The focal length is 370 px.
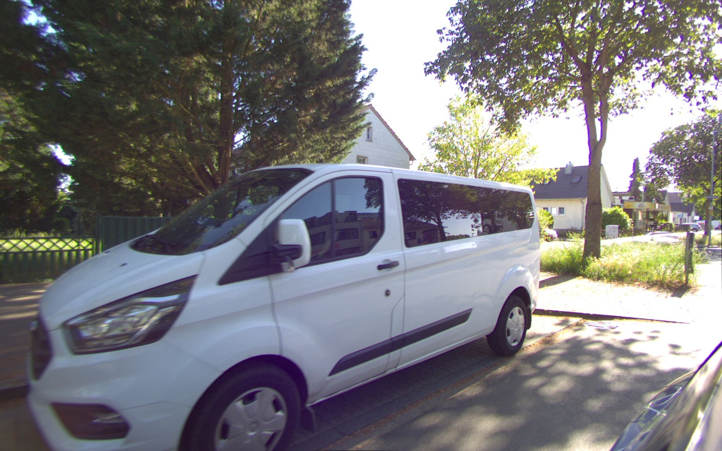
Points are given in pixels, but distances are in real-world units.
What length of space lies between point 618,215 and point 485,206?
38467mm

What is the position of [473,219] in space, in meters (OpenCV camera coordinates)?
(1.13, -0.01, 3.60)

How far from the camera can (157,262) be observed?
217cm

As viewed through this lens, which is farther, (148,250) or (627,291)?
(627,291)

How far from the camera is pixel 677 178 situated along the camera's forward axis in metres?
30.8

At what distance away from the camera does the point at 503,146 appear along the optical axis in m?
25.4

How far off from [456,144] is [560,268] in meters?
16.6

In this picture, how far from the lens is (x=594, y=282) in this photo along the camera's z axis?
8594mm

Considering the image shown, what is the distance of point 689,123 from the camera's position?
102 ft

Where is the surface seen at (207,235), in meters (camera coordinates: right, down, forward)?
(-0.93, 0.09, 2.33)

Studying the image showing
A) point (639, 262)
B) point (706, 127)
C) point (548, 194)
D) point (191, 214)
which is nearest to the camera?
point (191, 214)

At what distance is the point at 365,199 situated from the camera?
10.7 feet

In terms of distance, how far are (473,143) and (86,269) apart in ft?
85.2

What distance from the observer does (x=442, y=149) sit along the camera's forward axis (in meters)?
25.8

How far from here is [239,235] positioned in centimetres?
222

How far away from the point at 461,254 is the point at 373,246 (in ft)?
3.82

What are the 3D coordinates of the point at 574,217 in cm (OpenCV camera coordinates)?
(2114, -39, 3617)

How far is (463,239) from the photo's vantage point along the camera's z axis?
359 cm

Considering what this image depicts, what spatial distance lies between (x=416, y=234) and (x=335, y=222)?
762mm

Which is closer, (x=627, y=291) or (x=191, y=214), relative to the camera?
(x=191, y=214)

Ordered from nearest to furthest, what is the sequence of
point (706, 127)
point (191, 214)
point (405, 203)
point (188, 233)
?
point (188, 233), point (191, 214), point (405, 203), point (706, 127)

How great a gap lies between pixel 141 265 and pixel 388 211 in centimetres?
176

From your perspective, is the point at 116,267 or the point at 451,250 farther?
the point at 451,250
